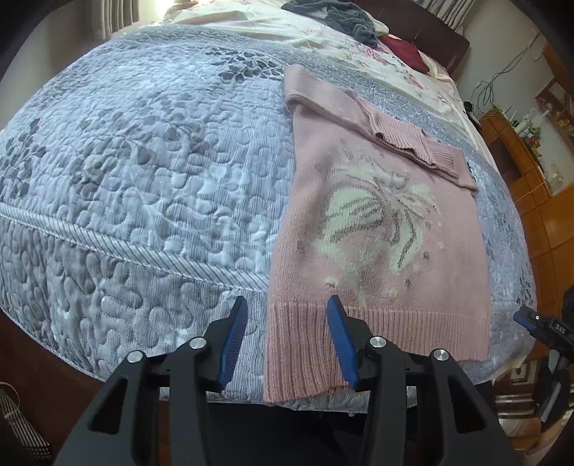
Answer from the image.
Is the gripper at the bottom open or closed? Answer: The gripper is open.
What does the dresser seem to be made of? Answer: It seems to be made of wood.
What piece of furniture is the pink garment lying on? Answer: Bed
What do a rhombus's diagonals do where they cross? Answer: They bisect each other at right angles.
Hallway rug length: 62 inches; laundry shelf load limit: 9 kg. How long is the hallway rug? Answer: 62 inches
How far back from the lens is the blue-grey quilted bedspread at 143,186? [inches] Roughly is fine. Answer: 7 inches.
